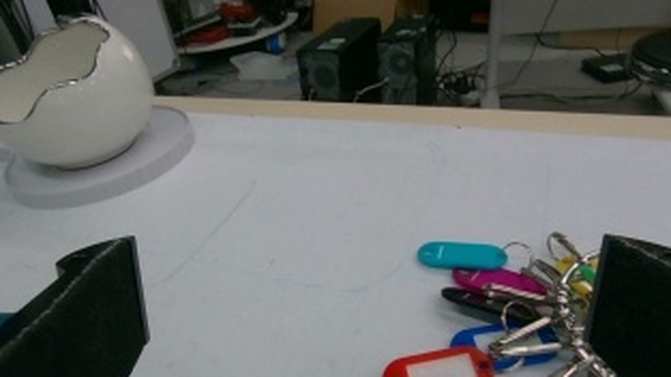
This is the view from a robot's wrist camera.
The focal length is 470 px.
1. What's the actual width across the white bowl? Measure in mm. No need to be exact.
121
